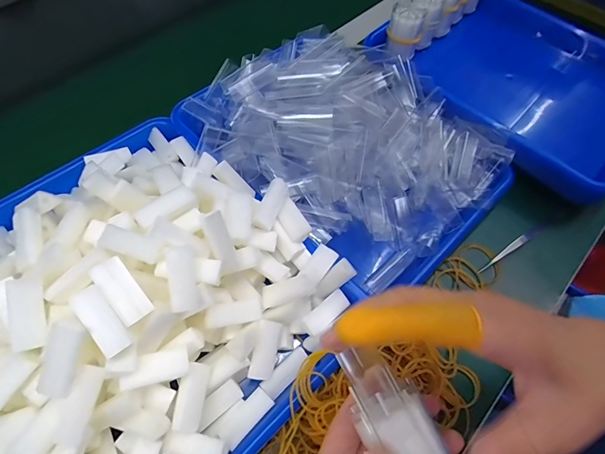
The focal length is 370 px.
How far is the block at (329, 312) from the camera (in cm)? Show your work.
Opposite edges: (307, 332), (346, 297)
Real size across the line of sight ≈ 4.5 cm
Size in the image = √((346 - 307)² + (332 - 297)²) = 52 px
Distance from the camera = focal length × real size / size in the image = 370 × 4.5 / 52 = 32.0 cm
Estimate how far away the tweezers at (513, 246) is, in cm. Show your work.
Opposite edges: (478, 273), (543, 225)
Real size across the line of sight ≈ 8.7 cm
Size in the image = √((543 - 478)² + (273 - 225)²) = 81 px
Distance from the camera = focal length × real size / size in the image = 370 × 8.7 / 81 = 39.7 cm
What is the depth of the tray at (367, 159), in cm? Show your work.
Opposite edges: (226, 60), (440, 241)
Real size across the line of sight ≈ 30.1 cm
Size in the image = √((440 - 226)² + (241 - 60)²) = 280 px
Distance from the camera = focal length × real size / size in the image = 370 × 30.1 / 280 = 39.8 cm
